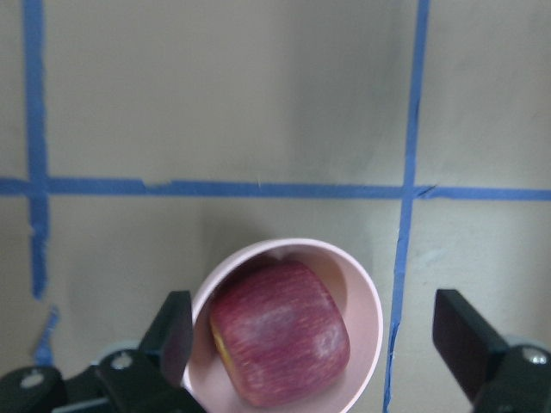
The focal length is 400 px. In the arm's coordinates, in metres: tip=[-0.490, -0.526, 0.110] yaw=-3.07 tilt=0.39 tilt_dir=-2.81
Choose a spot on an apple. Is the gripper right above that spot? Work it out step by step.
Apple: pixel (281, 342)
Where the gripper would land: (252, 255)
Offset right in the image: about 0.009 m
Offset up in the image: about -0.045 m
Image right, in the arm's axes = (cos(yaw), sin(yaw)) = (cos(-3.07), sin(-3.07)) = (-0.997, -0.072)
Image up, in the arm's axes = (-sin(yaw), cos(yaw)) = (0.072, -0.997)
Move = offset right * image right + offset up * image up = 0.009 * (-0.997, -0.072) + (-0.045) * (0.072, -0.997) = (-0.012, 0.044) m
Target = tip + move = (-0.490, -0.526) + (-0.012, 0.044) = (-0.502, -0.482) m
Distance to move = sqrt((-0.012)^2 + 0.044^2) = 0.046 m
Lined up (within 0.02 m)? 0.046 >= 0.02, so no
